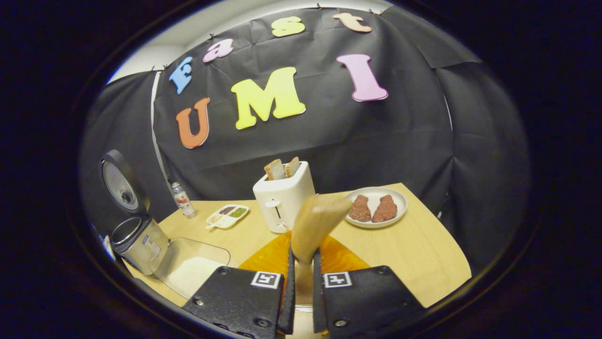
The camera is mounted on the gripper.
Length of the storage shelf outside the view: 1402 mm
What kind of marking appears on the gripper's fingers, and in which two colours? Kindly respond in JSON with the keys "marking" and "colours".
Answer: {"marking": "square fiducial-style tags", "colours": ["black", "white"]}
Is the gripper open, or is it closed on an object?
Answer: Closed on an object
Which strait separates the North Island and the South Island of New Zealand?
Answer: The Cook Strait separates the North Island and the South Island of New Zealand.
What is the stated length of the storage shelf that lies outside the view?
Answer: The stated length of the storage shelf is 1402 mm.
Give me the range from the camera to the point seen at [399, 200]. Tell me briefly.
Answer: About 40.8 centimeters from the camera.
How far back from the lens is the bottle seen at [182, 200]? Tell me briefly.
Answer: The bottle seen at [182, 200] sits about 52.1 centimeters away.
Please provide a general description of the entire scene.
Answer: A wide-angle view shows a light wooden table holding a white toaster with bread in it, a plate of reddish-brown food, a small divided dish, a bottle and an open-lidded cooker. A black gripper in the foreground holds a light brown object. Behind the table hangs a black cloth decorated with large colourful letters.
Ranking the white toaster seen at [283, 195] and the small divided dish seen at [228, 216] by distance from the camera, which comes out farther? Tell me briefly.
Answer: The small divided dish is further.
